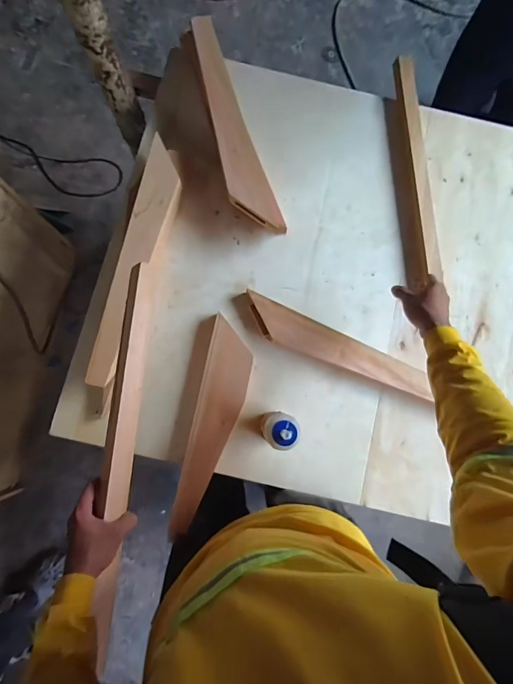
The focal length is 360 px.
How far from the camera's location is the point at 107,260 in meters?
0.763

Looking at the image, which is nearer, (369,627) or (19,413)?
(369,627)

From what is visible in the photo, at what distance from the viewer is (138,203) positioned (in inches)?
29.82

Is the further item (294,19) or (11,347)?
(294,19)

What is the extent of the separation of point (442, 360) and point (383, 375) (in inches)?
8.85

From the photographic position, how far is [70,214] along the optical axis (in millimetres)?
1494

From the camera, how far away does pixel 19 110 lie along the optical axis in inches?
65.86

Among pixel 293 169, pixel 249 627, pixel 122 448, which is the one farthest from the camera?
pixel 293 169

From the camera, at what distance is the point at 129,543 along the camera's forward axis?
50.37 inches

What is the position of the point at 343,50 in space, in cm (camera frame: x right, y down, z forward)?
(40.3, -134.8, 164.6)

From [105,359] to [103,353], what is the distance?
1.3cm

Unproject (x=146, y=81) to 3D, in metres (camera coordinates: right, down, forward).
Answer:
(-0.266, -0.629, 0.861)

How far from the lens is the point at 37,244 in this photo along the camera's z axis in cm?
120.8

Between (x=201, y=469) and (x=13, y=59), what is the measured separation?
6.385ft

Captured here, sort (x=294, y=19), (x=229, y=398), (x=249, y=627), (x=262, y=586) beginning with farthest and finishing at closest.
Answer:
(x=294, y=19), (x=229, y=398), (x=262, y=586), (x=249, y=627)

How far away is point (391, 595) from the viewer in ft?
0.799

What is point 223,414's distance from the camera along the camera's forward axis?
0.718 meters

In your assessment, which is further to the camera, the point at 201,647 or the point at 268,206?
the point at 268,206

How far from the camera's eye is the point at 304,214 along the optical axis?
833 mm

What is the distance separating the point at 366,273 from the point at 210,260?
0.355 meters

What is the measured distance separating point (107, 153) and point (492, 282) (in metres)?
1.524

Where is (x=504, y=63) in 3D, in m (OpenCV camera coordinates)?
(0.693, -0.777, 0.995)

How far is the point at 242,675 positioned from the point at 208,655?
4.3 cm
